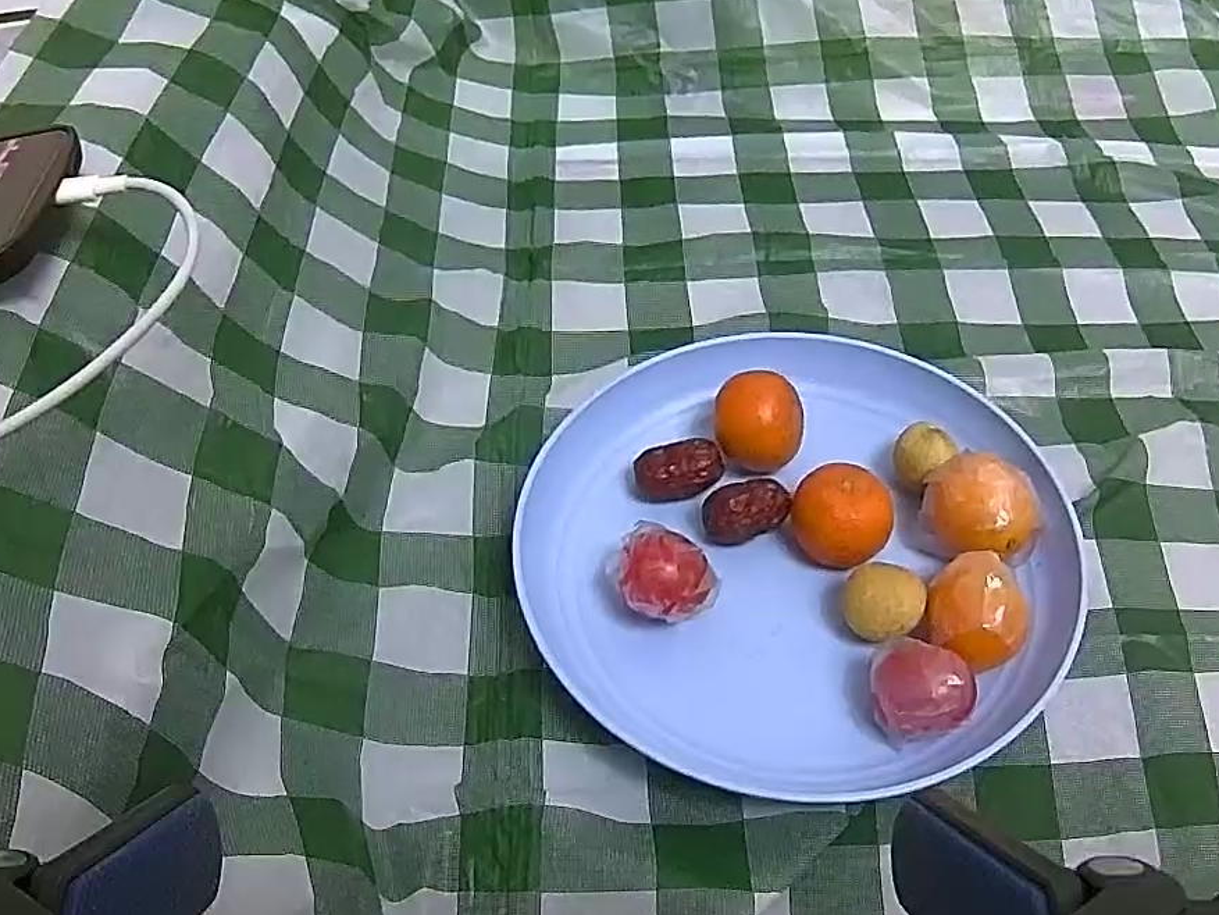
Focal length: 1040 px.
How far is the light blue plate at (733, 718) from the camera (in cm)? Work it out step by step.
True span: about 19.6 cm
Edges: (519, 498), (1080, 638)
Span in pixels = sqrt((1080 - 519)^2 + (638 - 498)^2) = 578 px
Depth = focal length * true span / span in pixels = 1040 * 19.6 / 578 = 35.3 cm
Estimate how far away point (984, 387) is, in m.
0.402
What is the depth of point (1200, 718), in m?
0.302
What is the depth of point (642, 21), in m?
0.544
